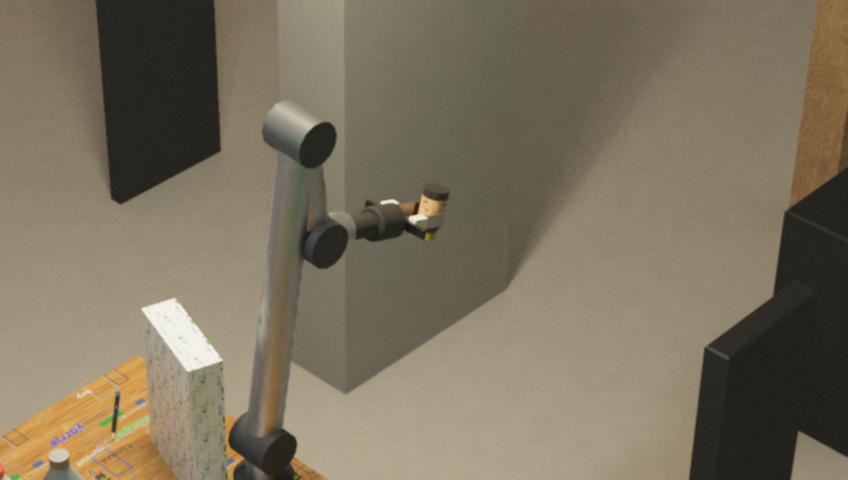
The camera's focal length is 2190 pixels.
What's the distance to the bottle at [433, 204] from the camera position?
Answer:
Roughly 3.64 meters.
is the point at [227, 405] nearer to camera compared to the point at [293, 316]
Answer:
No.
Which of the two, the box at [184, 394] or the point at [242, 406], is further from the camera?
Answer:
The point at [242, 406].
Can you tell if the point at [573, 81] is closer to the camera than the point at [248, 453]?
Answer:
No.
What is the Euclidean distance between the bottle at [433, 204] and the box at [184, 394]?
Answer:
Roughly 0.52 meters.
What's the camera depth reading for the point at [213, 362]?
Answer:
Roughly 3.48 meters.
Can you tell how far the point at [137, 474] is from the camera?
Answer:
Roughly 3.68 meters.
